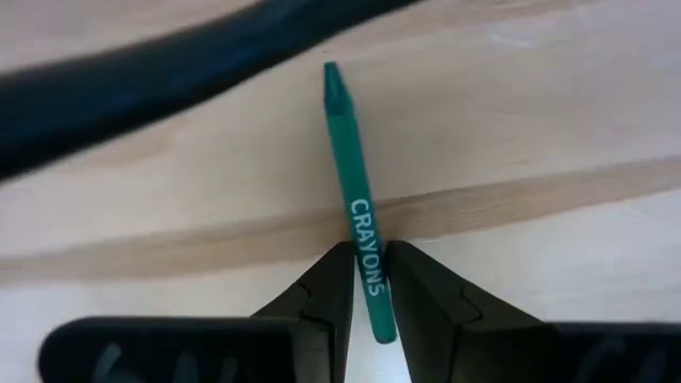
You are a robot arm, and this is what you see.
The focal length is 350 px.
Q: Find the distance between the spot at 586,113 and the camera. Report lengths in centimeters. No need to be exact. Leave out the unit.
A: 9
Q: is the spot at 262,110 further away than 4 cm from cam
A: Yep.
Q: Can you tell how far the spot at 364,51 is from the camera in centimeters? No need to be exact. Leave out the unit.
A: 9
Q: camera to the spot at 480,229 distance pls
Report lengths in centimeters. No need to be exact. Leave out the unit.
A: 10
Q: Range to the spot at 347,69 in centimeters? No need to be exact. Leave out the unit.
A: 9
